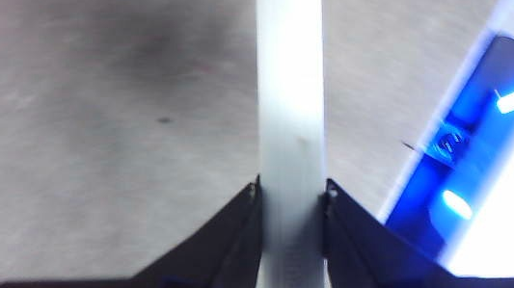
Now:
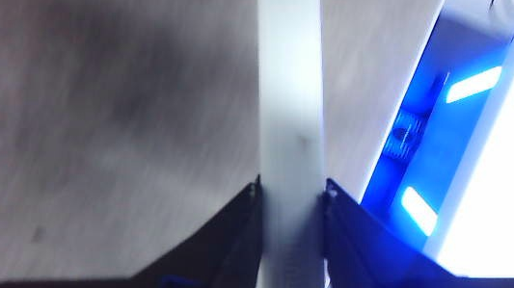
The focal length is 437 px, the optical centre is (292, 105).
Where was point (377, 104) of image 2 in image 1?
[460, 47]
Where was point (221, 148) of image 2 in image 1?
hidden
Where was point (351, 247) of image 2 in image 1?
on the gripper
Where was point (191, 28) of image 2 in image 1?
out of view
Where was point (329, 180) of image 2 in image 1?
on the gripper
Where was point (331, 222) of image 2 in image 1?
on the gripper
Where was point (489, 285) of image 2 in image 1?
on the gripper
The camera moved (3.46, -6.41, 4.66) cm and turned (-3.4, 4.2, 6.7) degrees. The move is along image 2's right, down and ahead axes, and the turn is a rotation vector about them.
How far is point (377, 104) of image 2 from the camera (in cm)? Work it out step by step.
In image 1: (460, 47)
Lens distortion: small
Corrected for the turn = (460, 47) rotated by (3.4, -4.2, -6.7) degrees = (417, 5)
Shift in y = 5 - 104 = -99 px
Pixels from centre = 5 - 105 = -100 px
Depth = (focal length × move down - pixels from centre × move ahead) / shift = (437 × (-6.41) - (-100) × 4.66) / (-99) = (-2801.17 - (-466)) / (-99) = -2335.17 / (-99) = 23.6 cm
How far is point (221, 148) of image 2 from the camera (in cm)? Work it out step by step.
In image 1: hidden, so can't triangulate
Depth by eye ≈ 23.6 cm
